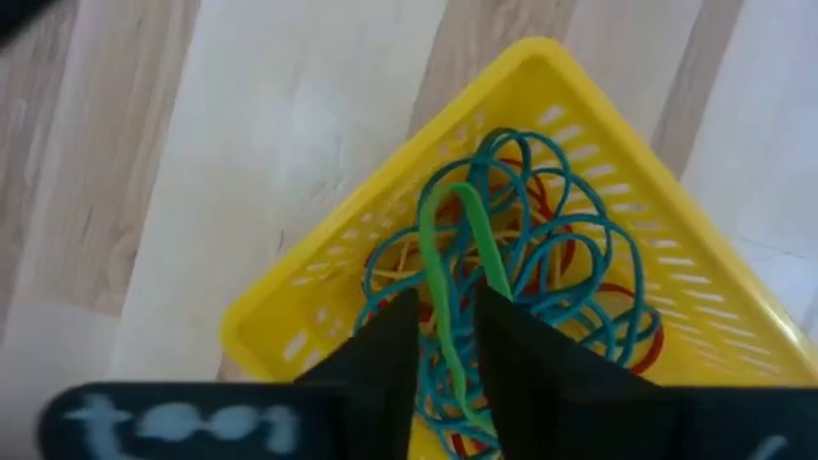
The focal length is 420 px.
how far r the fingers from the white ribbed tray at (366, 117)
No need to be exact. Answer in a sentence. This image doesn't seem to have a white ribbed tray in it.
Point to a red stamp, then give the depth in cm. I can't tell, because I don't see any red stamp.
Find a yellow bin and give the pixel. (601, 166)
